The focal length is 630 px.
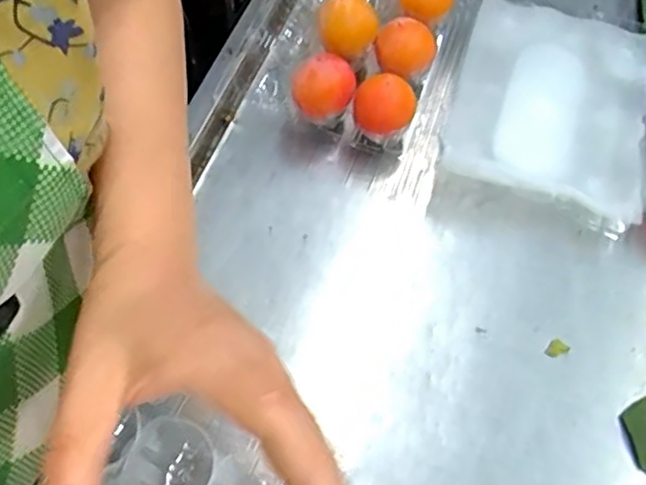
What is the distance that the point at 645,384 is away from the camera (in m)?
0.41

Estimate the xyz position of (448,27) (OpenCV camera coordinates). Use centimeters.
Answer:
(10.7, -18.3, 53.0)

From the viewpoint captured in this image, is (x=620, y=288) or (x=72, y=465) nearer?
(x=72, y=465)

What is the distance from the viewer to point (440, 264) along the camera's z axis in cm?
45.5

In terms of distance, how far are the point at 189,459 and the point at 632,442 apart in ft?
0.89

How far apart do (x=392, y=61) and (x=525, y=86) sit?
0.11 metres

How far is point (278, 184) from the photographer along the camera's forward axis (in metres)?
0.48

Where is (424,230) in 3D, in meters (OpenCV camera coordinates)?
(0.076, -0.009, 0.471)

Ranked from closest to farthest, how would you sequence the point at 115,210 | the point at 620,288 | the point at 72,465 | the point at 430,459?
1. the point at 72,465
2. the point at 115,210
3. the point at 430,459
4. the point at 620,288

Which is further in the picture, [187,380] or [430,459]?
[430,459]

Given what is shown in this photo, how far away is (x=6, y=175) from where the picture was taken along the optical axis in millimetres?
202

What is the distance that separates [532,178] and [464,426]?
0.18 m

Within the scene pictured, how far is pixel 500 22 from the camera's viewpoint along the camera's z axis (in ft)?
1.72

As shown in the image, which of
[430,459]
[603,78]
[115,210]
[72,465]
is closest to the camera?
[72,465]

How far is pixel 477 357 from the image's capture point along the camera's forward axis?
420mm

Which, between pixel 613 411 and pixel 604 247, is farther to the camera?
pixel 604 247

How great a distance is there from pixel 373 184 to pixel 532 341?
16.3 cm

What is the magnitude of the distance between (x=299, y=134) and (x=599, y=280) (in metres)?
0.24

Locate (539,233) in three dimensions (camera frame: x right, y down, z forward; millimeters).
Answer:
(160, -7, 467)

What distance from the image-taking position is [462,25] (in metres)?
0.53

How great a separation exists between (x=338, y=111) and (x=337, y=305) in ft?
0.48

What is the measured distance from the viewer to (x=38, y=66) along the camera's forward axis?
21.2 centimetres

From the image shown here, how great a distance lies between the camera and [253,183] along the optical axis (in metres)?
0.48
